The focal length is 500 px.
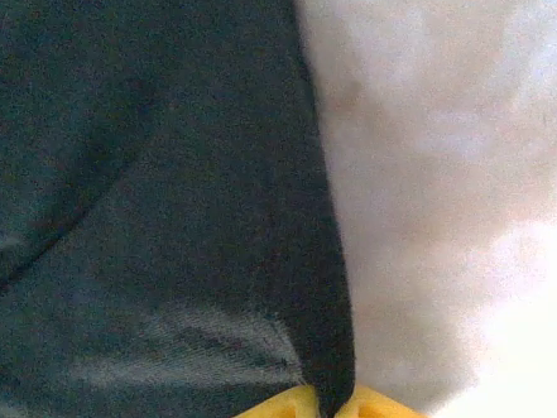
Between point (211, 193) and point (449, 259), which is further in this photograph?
point (211, 193)

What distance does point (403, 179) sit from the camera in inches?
5.90

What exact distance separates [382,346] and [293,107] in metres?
0.08

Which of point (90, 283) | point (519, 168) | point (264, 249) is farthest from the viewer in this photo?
point (90, 283)

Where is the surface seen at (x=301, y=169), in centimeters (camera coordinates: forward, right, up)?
(16.0, 0.8, 1.2)

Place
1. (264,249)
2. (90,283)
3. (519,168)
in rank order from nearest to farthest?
(519,168)
(264,249)
(90,283)

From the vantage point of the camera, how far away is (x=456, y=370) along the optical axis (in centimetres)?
14.9

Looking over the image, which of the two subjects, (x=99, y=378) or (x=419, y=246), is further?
(x=99, y=378)

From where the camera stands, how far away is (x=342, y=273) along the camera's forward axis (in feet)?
0.52

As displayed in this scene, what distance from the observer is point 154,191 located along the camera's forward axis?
0.578ft

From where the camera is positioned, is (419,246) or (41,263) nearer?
(419,246)

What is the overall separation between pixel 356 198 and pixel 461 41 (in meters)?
0.06

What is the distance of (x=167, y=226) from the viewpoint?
176 millimetres

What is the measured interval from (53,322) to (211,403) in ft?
0.23

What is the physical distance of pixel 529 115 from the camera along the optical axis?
0.444 ft

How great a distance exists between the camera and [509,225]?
140mm

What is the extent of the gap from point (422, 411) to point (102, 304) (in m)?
0.12

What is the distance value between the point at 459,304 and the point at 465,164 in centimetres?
4.3

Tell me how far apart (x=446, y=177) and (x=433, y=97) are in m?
0.02

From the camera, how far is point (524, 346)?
0.461 ft

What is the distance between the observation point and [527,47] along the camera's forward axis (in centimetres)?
13.4

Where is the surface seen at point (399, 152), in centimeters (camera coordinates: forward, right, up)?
(15.0, 3.7, 1.7)

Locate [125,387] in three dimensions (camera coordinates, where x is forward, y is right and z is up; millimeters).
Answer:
(187, -56, -66)
